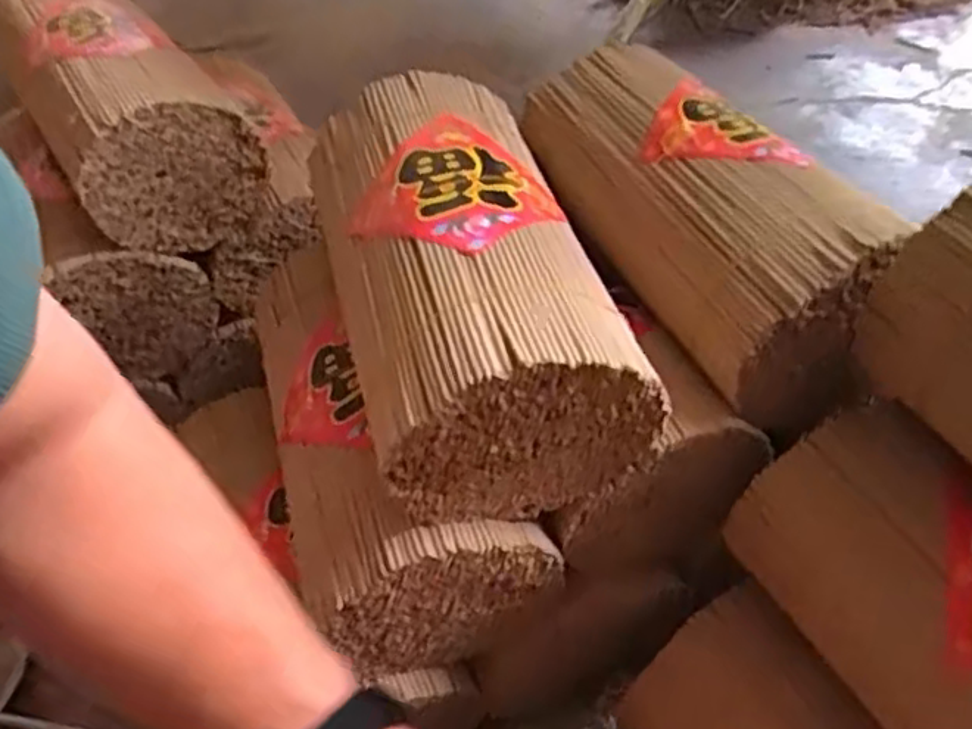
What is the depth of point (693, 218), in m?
0.52
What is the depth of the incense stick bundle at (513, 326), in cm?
52.7
